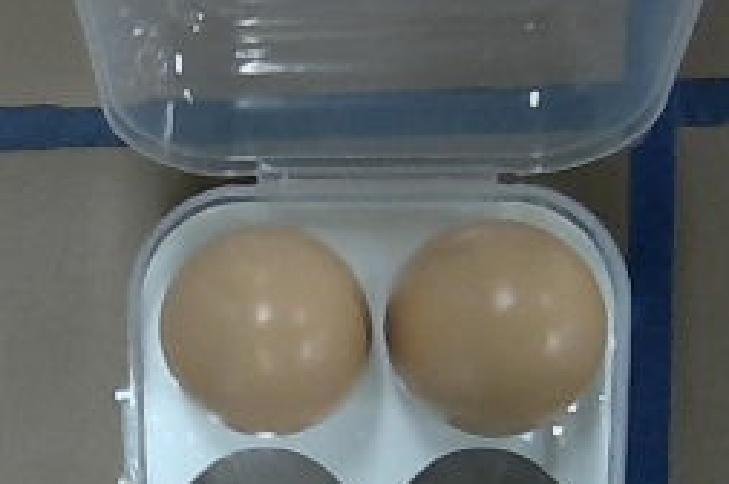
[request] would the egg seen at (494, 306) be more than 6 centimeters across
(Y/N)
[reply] N
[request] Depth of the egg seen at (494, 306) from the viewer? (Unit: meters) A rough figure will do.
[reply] It's about 0.24 meters away.
